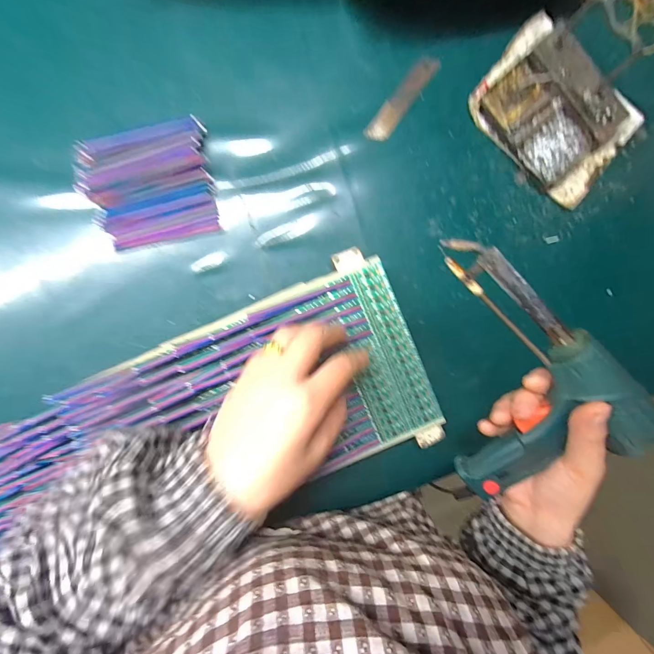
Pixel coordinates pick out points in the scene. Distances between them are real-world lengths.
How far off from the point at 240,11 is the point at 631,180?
0.412 metres

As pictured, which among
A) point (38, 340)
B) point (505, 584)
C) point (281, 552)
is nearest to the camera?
point (281, 552)

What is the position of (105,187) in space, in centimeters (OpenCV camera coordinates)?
(-19.0, -12.0, 31.0)

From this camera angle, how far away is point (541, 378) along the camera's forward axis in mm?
244

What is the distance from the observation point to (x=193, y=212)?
0.321 meters

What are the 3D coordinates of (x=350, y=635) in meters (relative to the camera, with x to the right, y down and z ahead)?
(0.013, 0.164, 0.177)

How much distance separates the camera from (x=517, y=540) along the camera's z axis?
0.865 ft

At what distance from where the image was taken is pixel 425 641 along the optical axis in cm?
18.3

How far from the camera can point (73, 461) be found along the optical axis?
307 mm

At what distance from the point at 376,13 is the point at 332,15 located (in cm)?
4.7

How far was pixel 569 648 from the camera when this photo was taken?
0.266 m

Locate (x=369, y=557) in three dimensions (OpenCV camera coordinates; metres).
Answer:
(0.030, 0.161, 0.232)

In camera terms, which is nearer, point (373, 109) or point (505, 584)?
point (505, 584)

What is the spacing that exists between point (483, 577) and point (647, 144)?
17.31 inches

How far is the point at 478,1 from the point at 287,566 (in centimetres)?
57.8

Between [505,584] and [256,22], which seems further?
[256,22]

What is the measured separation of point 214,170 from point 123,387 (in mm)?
204

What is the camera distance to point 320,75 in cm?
32.6

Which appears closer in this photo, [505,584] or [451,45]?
[505,584]

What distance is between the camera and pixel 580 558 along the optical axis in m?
0.268

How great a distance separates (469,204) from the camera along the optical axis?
1.111 feet

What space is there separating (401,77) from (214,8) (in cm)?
17.7

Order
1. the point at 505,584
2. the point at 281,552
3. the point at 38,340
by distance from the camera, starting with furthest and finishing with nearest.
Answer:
the point at 38,340 → the point at 505,584 → the point at 281,552
